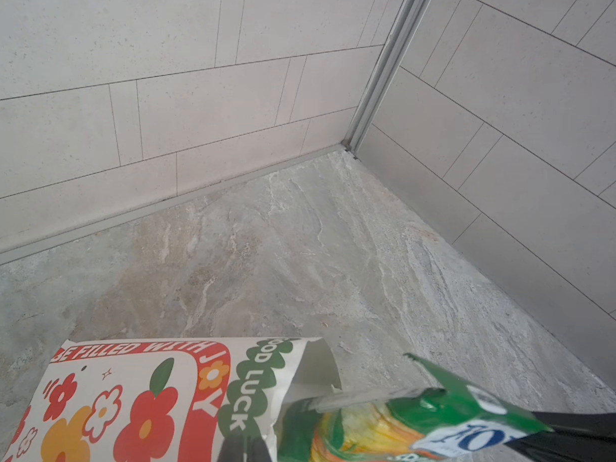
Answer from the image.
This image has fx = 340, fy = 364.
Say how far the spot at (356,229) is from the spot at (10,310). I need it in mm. 562 millimeters.
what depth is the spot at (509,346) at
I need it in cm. 59.6 centimeters.
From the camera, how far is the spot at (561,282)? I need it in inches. 26.8 inches.
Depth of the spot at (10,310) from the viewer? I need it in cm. 36.0 centimeters.
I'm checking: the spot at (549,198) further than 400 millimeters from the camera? Yes.
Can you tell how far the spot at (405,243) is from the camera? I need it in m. 0.679 meters.
